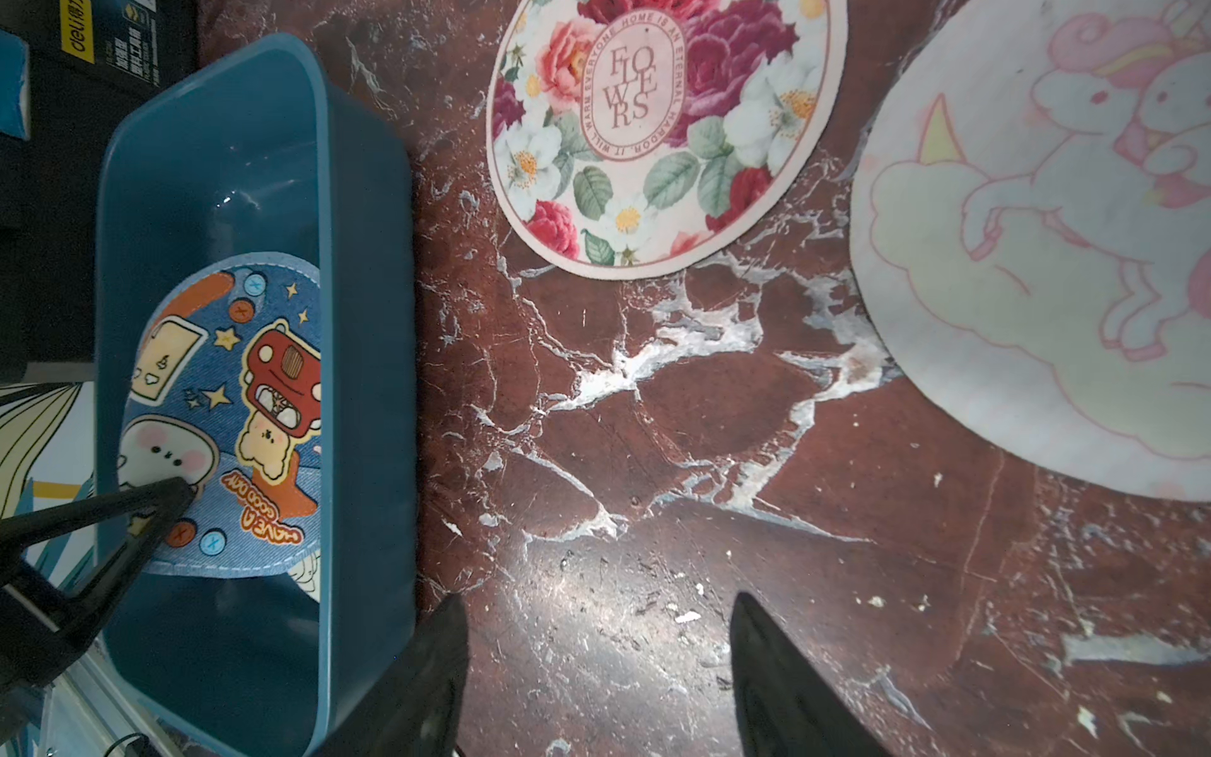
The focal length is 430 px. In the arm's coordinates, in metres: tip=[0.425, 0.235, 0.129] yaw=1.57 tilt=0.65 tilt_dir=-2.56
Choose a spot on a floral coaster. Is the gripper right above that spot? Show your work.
Floral coaster: at (662, 106)
Spot straight below the gripper: (689, 506)
Offset right in the image ≈ -0.010 m
Offset up in the image ≈ 0.177 m
Image right, in the arm's axes = (cos(yaw), sin(yaw)) = (cos(1.57), sin(1.57)) = (0.001, 1.000)
Image up, in the arm's axes = (-sin(yaw), cos(yaw)) = (-1.000, 0.001)
Move = offset right × image right + offset up × image up = -0.010 × (0.001, 1.000) + 0.177 × (-1.000, 0.001) = (-0.177, -0.010) m
Target = tip + move = (0.425, 0.235) + (-0.177, -0.010) = (0.248, 0.225) m
Length of the move = √((-0.177)² + (-0.010)²) = 0.177 m
Lined up (within 0.02 m)? 0.177 ≥ 0.02, so no
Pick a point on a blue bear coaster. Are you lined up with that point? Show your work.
Blue bear coaster: at (221, 421)
Spot straight below the gripper: (689, 506)
Offset right in the image ≈ -0.264 m
Offset up in the image ≈ 0.032 m
Image right, in the arm's axes = (cos(yaw), sin(yaw)) = (cos(1.57), sin(1.57)) = (0.001, 1.000)
Image up, in the arm's axes = (-sin(yaw), cos(yaw)) = (-1.000, 0.001)
Move = offset right × image right + offset up × image up = -0.264 × (0.001, 1.000) + 0.032 × (-1.000, 0.001) = (-0.032, -0.264) m
Target = tip + move = (0.425, 0.235) + (-0.032, -0.264) = (0.393, -0.029) m
Length of the move = √((-0.032)² + (-0.264)²) = 0.266 m
Lined up (within 0.02 m)? 0.266 ≥ 0.02, so no
